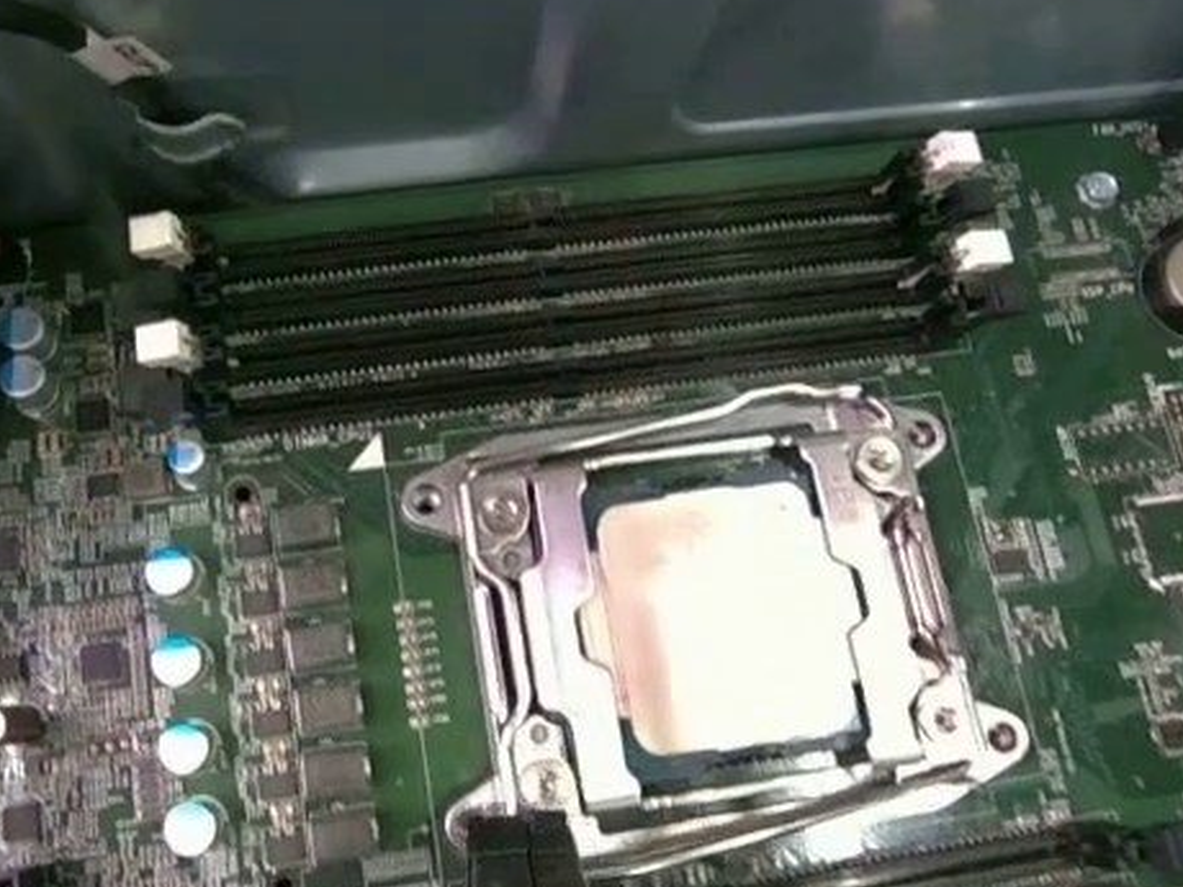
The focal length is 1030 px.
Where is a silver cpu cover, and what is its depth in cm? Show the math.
Location: (718, 656)
Endpoints: (481, 671), (942, 585)
Size in the image = √((942 − 481)² + (671 − 585)²) = 469 px
Physical size ≈ 8.3 cm
Depth = focal length × physical size ÷ size in the image = 1030 × 8.3 ÷ 469 = 18.2 cm
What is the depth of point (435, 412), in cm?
18.7
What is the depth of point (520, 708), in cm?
17.0
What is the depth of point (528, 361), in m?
0.189
